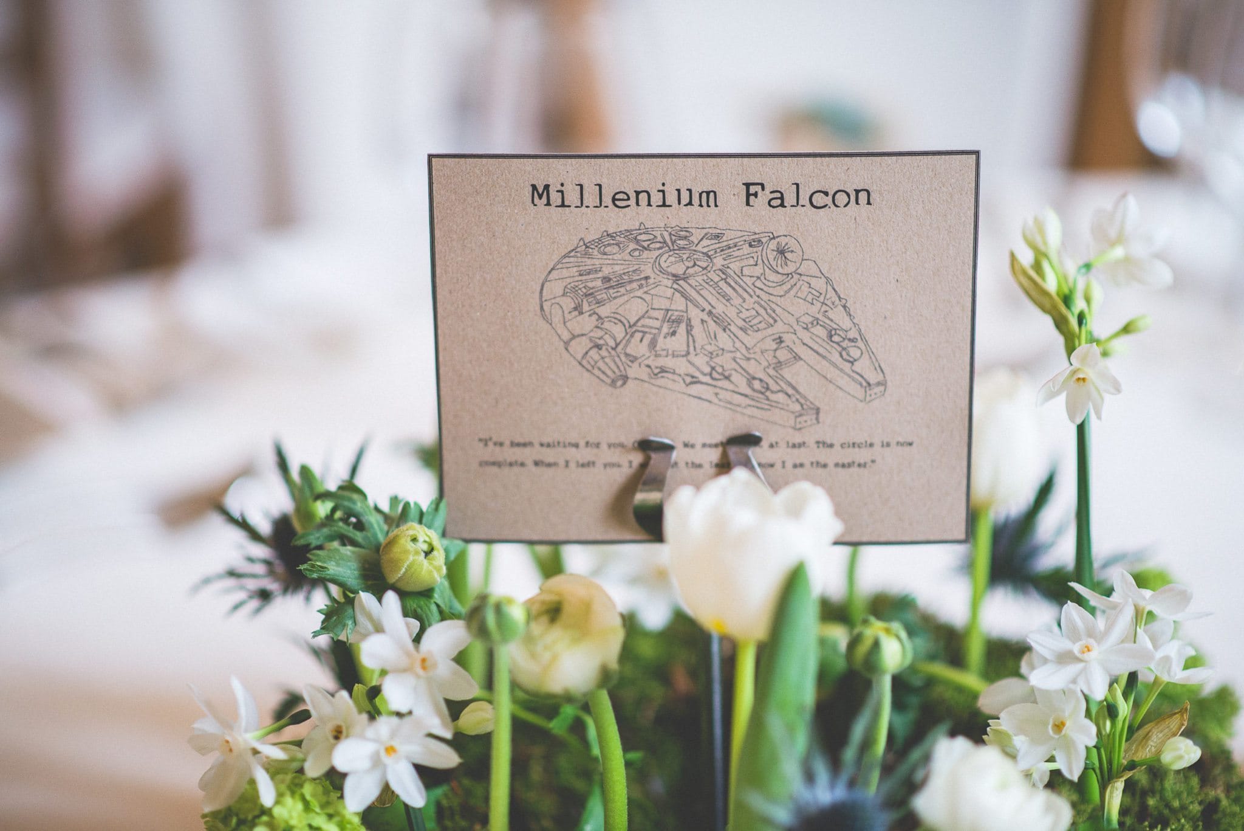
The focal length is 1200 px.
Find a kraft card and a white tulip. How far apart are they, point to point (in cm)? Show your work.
Kraft card: at (704, 332), depth: about 35.5 cm
White tulip: at (744, 548), depth: about 28.2 cm
Offset across the image: about 5.6 cm
Depth offset = 35.5 - 28.2 = 7.3 cm
Straight-line distance = sqrt(offset across the image^2 + depth offset^2) = sqrt(5.6^2 + 7.3^2) = 9.2 cm
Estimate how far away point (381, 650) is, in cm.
29.8
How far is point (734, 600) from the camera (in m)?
0.287
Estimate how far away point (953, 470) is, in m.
0.362
